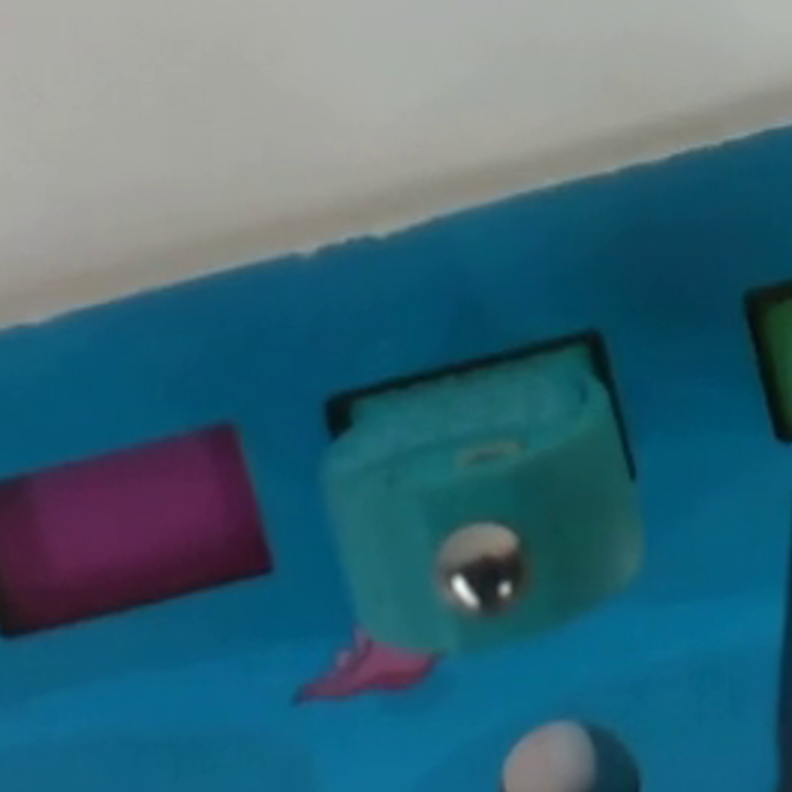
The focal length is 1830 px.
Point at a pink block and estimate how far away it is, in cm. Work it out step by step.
Location: (152, 522)
Endpoints: (98, 459), (135, 605)
Span in pixels = √((135 − 98)² + (605 − 459)²) = 151 px
Actual span ≈ 1.4 cm
Distance from the camera = focal length × actual span ÷ span in pixels = 1830 × 1.4 ÷ 151 = 17.0 cm
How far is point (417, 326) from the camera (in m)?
0.161
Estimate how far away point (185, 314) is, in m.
0.162
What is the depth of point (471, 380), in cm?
15.8
